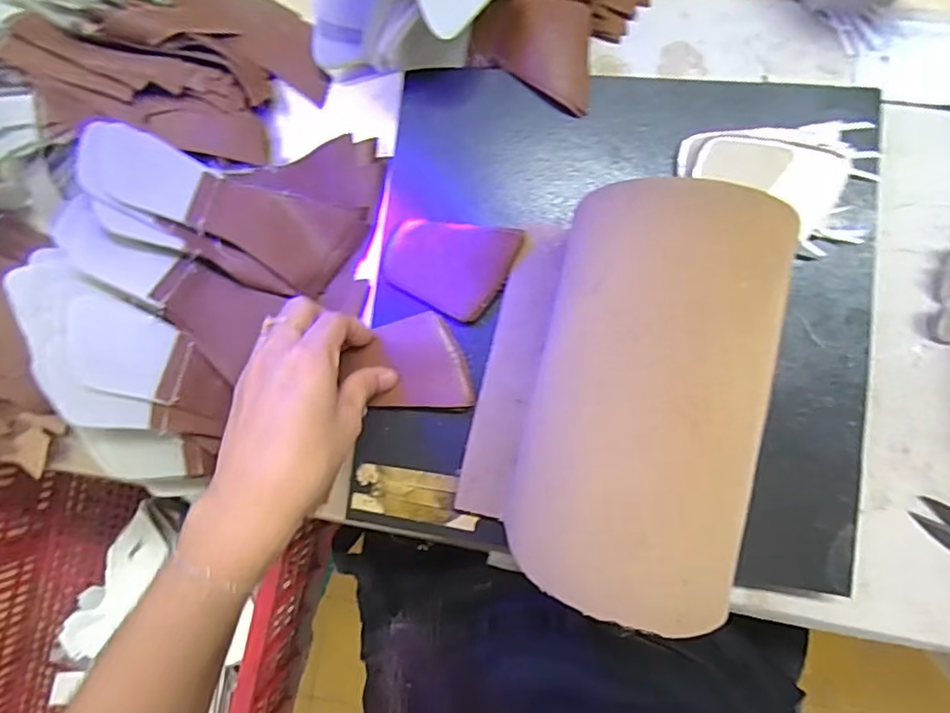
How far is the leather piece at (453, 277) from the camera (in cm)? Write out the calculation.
Edges: (383, 253), (518, 253)
Real size ≈ 8.5 cm
Size in the image = 518 - 383 = 135 px
Focal length ≈ 570 px
Distance from the camera = focal length · real size / size in the image = 570 · 8.5 / 135 = 35.9 cm
